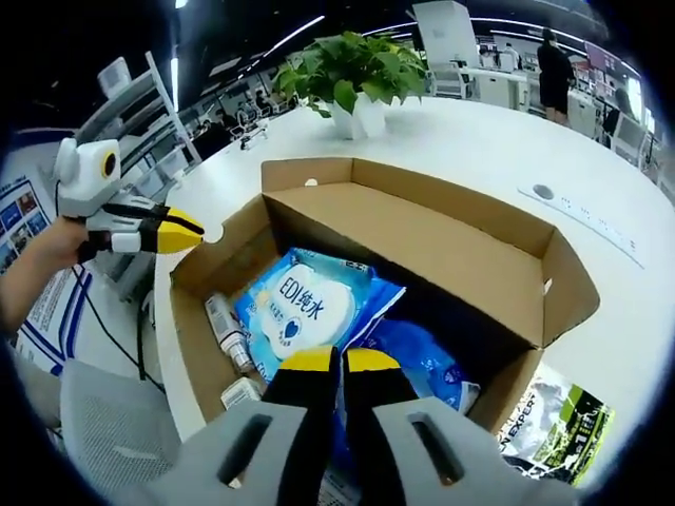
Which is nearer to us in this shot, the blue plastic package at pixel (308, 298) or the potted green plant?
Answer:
the blue plastic package
